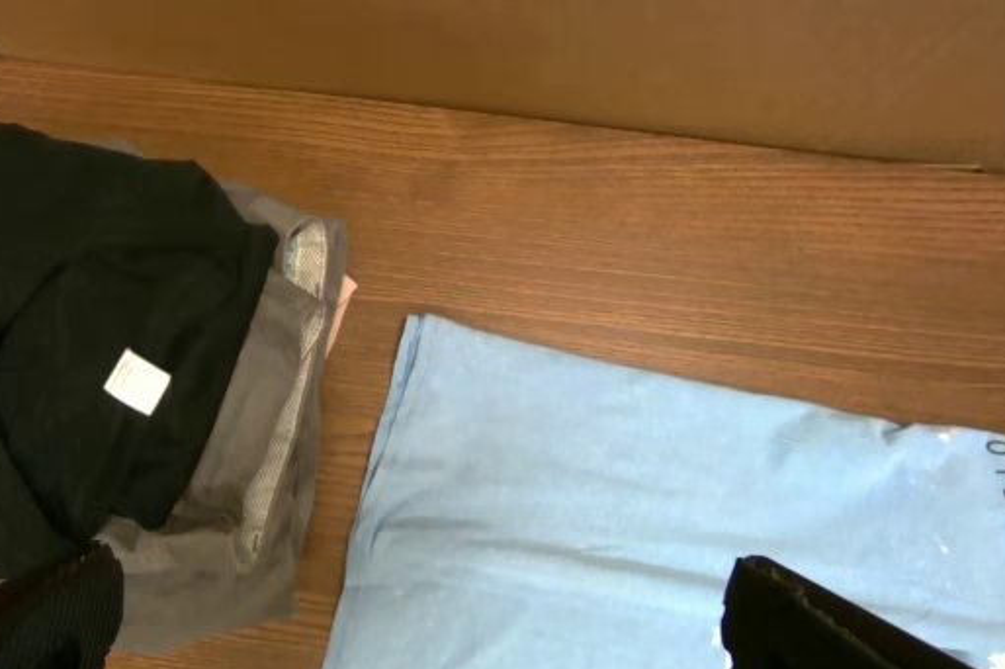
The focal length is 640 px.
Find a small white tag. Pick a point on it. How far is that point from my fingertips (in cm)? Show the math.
Where the fingertips would meet: pixel (419, 579), depth ≈ 9.5 cm
Small white tag: pixel (139, 380), depth ≈ 36.1 cm
Ahead = object depth − fingertip depth = 36.1 − 9.5 = 26.6 cm
Right of the fingertips ≈ -16.2 cm
Down from the fingertips ≈ -1.9 cm
Straight-line distance = √(ahead² + right² + down²) = √(26.6² + (-16.2)² + (-1.9)²) = 31.2 cm
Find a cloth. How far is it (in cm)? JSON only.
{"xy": [69, 267], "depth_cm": 34.3}
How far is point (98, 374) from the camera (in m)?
0.36
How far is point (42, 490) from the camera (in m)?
0.34
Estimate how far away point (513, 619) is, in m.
0.43
